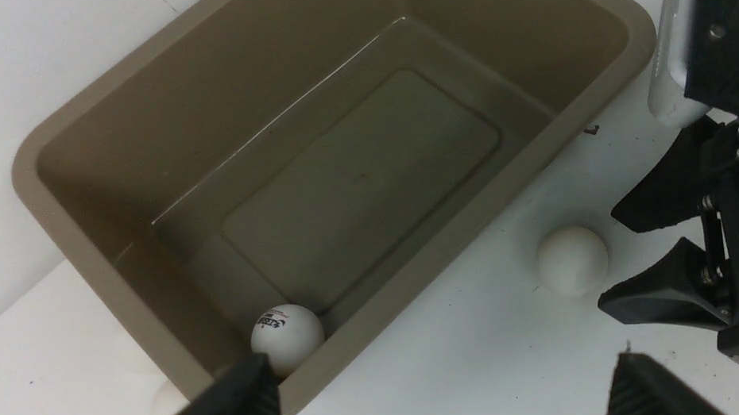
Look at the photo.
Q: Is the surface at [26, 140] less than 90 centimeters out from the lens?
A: yes
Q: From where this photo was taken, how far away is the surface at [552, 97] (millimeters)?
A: 462
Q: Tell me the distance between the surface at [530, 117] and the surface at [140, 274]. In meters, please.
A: 0.260
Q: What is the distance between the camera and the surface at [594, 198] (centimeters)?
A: 43.6
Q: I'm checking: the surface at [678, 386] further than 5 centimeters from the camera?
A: yes
